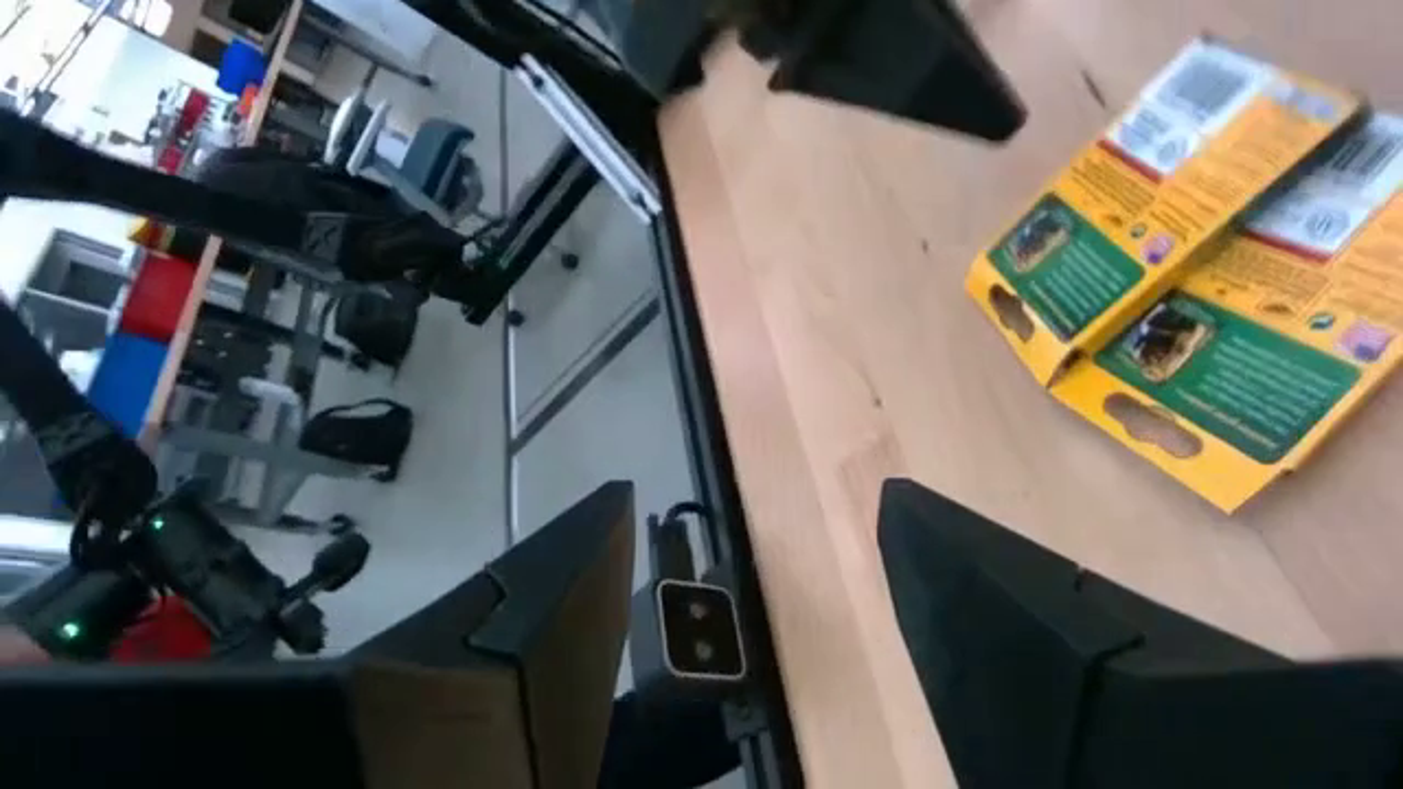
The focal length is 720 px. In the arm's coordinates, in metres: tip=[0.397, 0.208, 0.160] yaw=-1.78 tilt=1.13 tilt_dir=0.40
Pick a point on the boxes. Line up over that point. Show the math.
Boxes: at (1187, 286)
Going straight down, the gripper lands at: (1195, 623)
Gap right in the image ≈ 0.029 m
Gap up in the image ≈ 0.099 m
Image right, in the arm's axes = (cos(yaw), sin(yaw)) = (cos(-1.78), sin(-1.78)) = (-0.208, -0.978)
Image up, in the arm's axes = (-sin(yaw), cos(yaw)) = (0.978, -0.208)
Move = gap right · image right + gap up · image up = 0.029 · (-0.208, -0.978) + 0.099 · (0.978, -0.208) = (0.091, -0.049) m
New position = tip + move = (0.397, 0.208) + (0.091, -0.049) = (0.488, 0.159) m
Distance to move = √(0.091² + (-0.049)²) = 0.103 m
Lined up before the move (within 0.02 m)? 0.103 ≥ 0.02, so no
